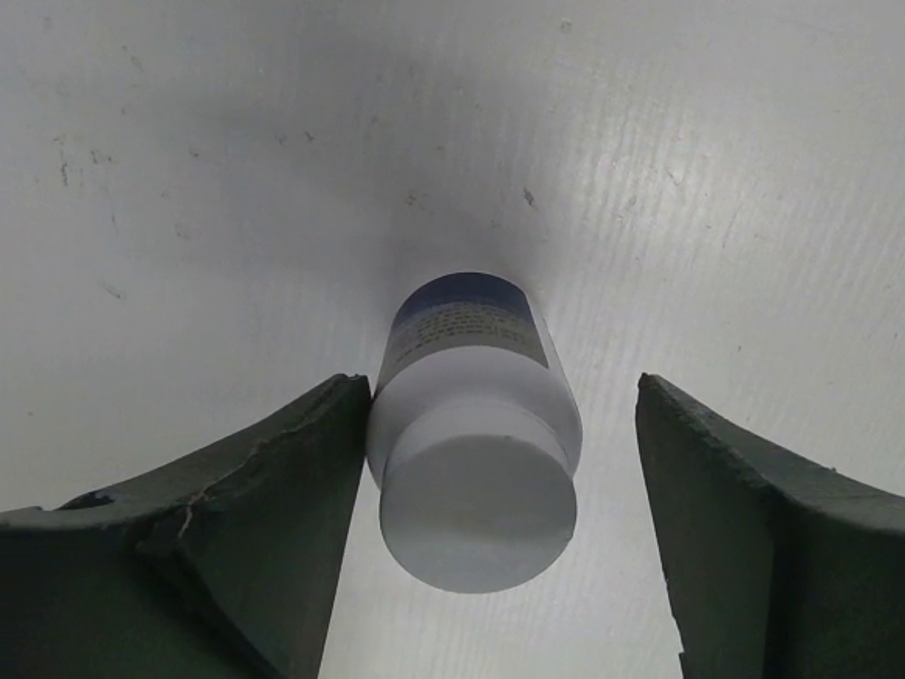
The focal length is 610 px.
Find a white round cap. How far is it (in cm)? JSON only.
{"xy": [478, 506], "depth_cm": 11.5}
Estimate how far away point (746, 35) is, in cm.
17.2
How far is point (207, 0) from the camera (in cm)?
16.0
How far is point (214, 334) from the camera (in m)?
0.192
